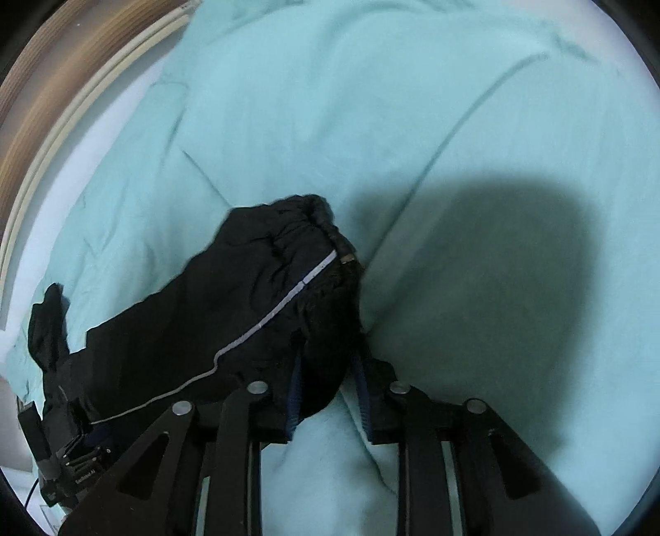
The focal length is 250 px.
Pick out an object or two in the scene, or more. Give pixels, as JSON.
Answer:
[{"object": "teal sheet", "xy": [413, 103]}, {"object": "jacket", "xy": [264, 289]}]

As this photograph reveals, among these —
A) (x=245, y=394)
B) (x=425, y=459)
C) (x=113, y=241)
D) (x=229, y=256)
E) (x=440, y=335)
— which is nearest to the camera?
(x=425, y=459)

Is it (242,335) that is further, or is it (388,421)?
(242,335)

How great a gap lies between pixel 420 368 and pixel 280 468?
0.12 metres

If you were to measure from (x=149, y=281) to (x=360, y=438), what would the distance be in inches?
11.68

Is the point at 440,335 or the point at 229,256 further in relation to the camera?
the point at 229,256

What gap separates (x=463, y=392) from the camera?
93 millimetres

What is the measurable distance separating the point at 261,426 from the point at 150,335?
15.1cm

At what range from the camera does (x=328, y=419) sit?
4.99 inches

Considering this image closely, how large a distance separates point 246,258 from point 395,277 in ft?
0.28

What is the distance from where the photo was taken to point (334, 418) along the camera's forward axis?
0.13 metres

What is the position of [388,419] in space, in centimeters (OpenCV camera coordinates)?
(1.8, 4.4, 6.6)

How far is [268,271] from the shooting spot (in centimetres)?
14.0

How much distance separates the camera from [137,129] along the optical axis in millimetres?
293

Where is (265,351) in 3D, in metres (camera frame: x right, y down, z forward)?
(-0.036, 0.044, 0.139)

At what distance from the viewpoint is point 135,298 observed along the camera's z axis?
264mm

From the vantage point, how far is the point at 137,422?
0.13 m

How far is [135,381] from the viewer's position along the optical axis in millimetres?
139
